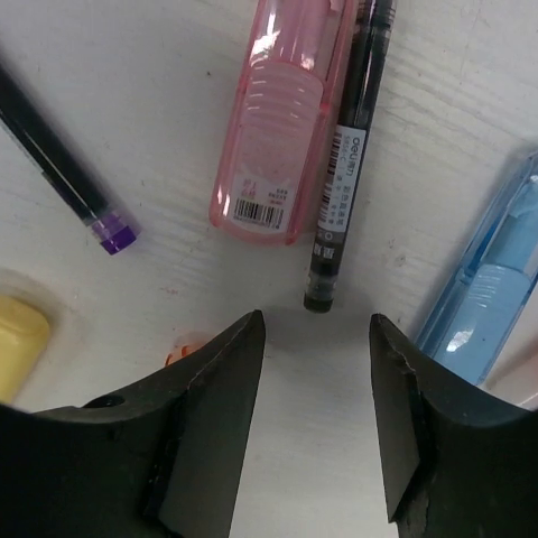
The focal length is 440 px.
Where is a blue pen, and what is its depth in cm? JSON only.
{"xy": [470, 324], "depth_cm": 14.4}
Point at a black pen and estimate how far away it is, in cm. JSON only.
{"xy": [360, 61], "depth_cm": 11.5}
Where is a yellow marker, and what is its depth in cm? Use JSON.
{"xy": [11, 330], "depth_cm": 12.8}
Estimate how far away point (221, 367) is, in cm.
9.6
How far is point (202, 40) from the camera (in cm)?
11.6
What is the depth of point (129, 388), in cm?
8.4
